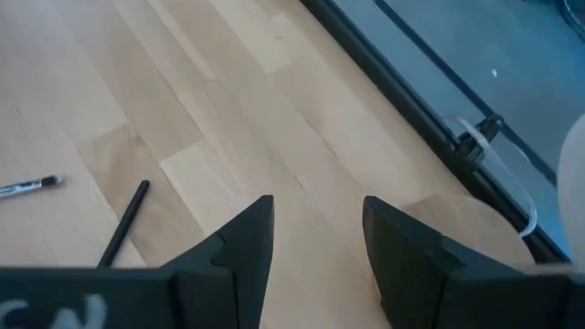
**Question:** For the dark brush handle located at (123, 224), give the up-or-down offset from the gripper's boresight in the wrist image.
**Answer:** Shift 69mm down to line up.

**Question:** How far must I push the gripper forward so the fingertips line up with the dark brush handle located at (123, 224)?
**Answer:** That'd be 102mm.

**Question:** Is the tool tip left of the dark brush handle located at (123, 224)?
**Answer:** No

